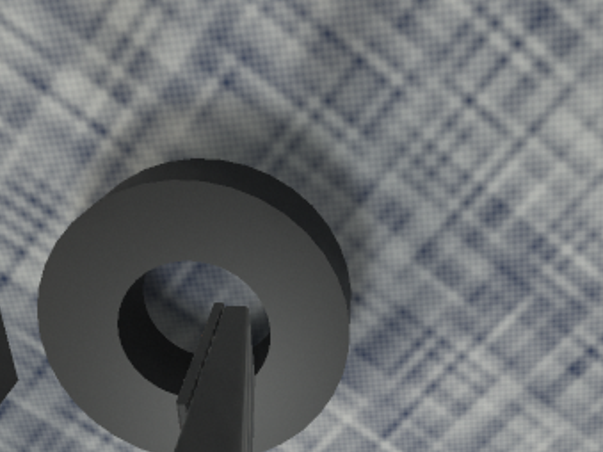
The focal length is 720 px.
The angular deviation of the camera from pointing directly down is 18 deg.
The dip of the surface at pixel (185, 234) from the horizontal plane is 0 deg.
